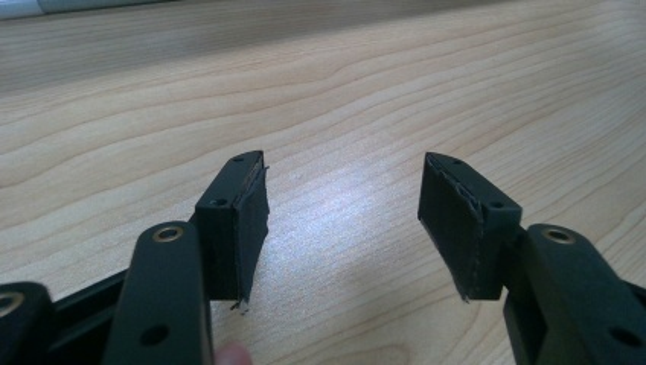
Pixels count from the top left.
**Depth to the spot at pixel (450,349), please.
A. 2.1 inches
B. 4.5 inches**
B. 4.5 inches

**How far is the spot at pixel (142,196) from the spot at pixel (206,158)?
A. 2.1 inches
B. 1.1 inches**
B. 1.1 inches

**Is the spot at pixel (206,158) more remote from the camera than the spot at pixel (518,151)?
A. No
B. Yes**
A. No

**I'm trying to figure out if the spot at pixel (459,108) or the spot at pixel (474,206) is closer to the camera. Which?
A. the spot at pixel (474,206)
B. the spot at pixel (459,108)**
A. the spot at pixel (474,206)

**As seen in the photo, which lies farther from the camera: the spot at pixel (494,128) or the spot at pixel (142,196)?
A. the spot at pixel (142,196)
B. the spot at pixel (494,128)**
B. the spot at pixel (494,128)

